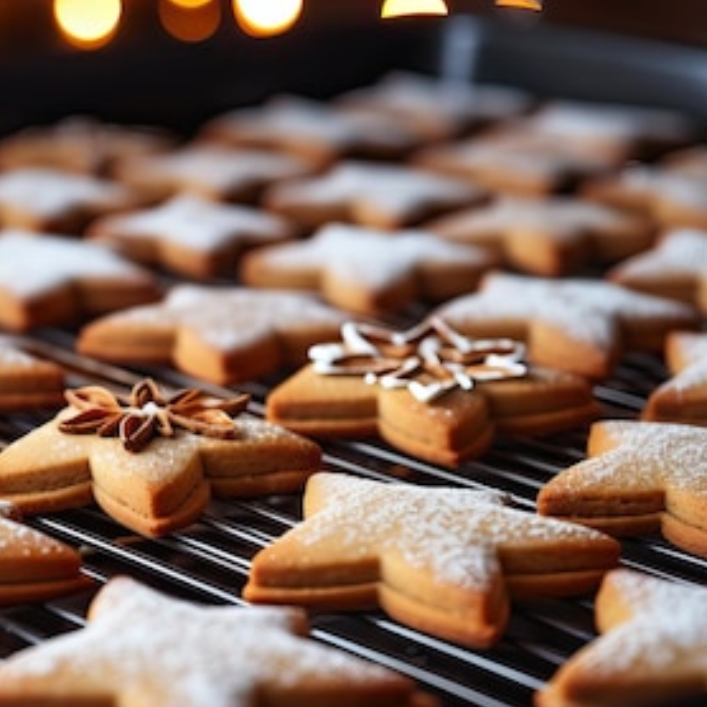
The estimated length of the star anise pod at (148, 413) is 0.032 m.
